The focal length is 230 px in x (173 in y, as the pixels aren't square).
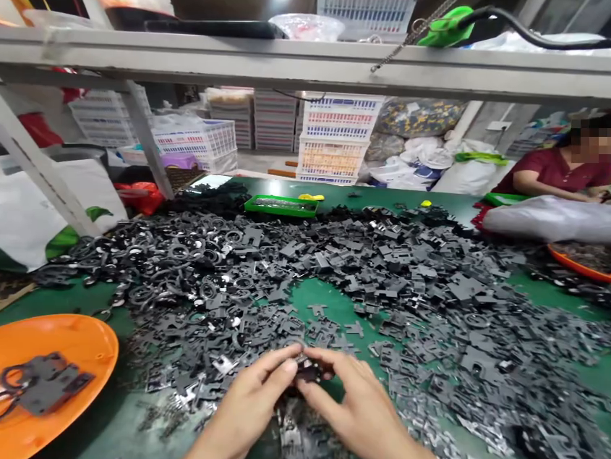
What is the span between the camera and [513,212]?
0.71 metres

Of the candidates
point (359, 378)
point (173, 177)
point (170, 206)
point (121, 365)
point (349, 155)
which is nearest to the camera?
point (359, 378)

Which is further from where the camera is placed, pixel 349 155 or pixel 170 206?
pixel 349 155

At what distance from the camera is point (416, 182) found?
2.42 metres

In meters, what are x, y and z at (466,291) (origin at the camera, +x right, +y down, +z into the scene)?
(0.304, 0.156, 0.458)

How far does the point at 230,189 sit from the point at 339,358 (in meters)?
0.92

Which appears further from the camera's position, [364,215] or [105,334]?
[364,215]

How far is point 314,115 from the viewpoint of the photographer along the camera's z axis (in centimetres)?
183.7

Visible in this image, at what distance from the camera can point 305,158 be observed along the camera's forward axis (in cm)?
216.8

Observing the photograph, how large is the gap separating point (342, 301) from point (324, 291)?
4.4cm

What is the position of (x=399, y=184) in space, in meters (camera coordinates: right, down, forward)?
(0.929, -0.600, 2.366)

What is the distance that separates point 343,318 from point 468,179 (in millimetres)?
2296

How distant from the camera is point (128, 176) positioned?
1.19 metres

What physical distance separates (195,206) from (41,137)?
60.8cm

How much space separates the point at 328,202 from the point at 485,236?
544 millimetres

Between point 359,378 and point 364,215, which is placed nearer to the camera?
point 359,378

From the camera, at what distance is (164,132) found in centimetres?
232.4

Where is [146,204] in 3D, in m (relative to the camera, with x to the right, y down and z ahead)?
(-0.537, -0.112, 0.735)

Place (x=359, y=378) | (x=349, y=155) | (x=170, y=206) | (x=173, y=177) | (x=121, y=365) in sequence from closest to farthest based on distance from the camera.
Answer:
(x=359, y=378) → (x=121, y=365) → (x=170, y=206) → (x=173, y=177) → (x=349, y=155)

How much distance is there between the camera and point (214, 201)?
78.8 cm

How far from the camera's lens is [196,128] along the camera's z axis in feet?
7.70

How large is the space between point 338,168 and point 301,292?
1.91m

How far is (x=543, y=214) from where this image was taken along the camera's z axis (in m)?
0.67
